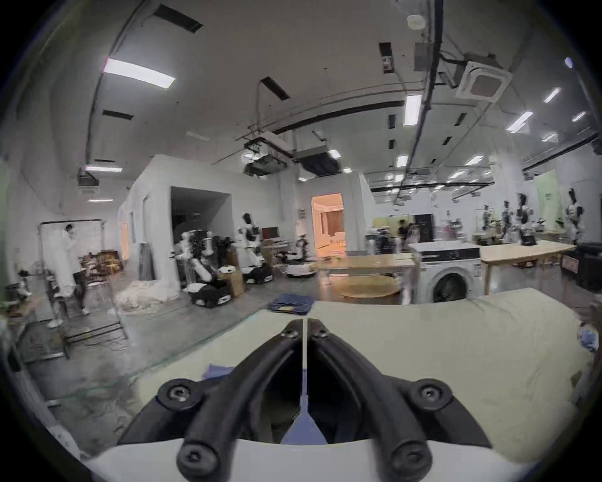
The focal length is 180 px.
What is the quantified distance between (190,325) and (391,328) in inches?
90.20

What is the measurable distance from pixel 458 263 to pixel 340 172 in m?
5.95

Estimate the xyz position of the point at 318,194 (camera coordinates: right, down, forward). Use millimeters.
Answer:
(658, -1806, 6637)

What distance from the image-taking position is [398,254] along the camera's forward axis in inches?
67.75

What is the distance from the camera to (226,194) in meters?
4.75

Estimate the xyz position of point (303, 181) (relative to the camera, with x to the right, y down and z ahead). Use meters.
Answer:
(0.064, -2.370, 6.852)

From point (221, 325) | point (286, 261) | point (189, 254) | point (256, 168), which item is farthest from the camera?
point (256, 168)

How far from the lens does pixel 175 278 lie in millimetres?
3167

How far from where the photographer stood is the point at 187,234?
2.46m

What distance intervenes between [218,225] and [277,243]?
1.97m

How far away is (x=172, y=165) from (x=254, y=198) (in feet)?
9.58

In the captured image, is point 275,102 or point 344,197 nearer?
point 275,102

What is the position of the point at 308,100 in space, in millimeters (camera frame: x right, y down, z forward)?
(236, -4415, 4459)

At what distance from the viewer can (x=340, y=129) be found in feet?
20.75

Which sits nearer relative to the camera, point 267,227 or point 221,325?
point 221,325

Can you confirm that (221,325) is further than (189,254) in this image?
No

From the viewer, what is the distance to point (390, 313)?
2.860 ft

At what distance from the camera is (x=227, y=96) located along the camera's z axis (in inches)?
152.24

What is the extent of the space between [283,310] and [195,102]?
6.20m

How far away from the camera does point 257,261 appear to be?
3772 mm

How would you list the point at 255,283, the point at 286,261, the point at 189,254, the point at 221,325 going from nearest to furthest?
1. the point at 221,325
2. the point at 189,254
3. the point at 255,283
4. the point at 286,261

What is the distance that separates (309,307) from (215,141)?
7828 mm

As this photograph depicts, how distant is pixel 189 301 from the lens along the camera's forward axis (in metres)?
2.71
